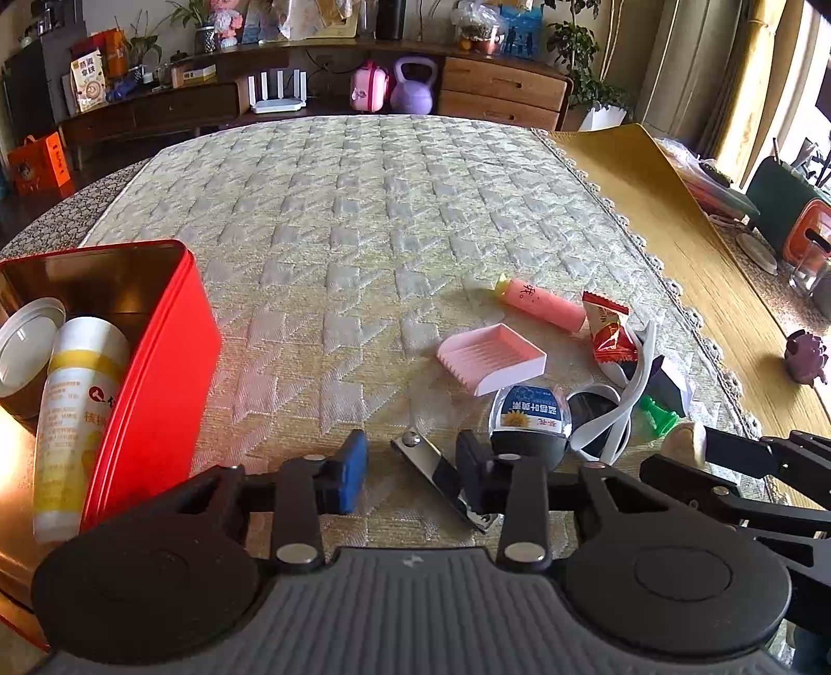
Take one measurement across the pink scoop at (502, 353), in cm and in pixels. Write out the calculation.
Actual size ≈ 4.5 cm
Edge pixels: (449, 371), (532, 343)
Size in the image = √((532 - 449)² + (371 - 343)²) = 88 px
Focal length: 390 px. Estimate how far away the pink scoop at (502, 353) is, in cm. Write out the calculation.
Depth = focal length × actual size / size in the image = 390 × 4.5 / 88 = 19.9 cm
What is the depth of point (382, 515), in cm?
15.1
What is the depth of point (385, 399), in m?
0.189
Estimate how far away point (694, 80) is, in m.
0.989
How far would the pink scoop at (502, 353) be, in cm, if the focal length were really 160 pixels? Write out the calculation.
Depth = focal length × actual size / size in the image = 160 × 4.5 / 88 = 8.2 cm
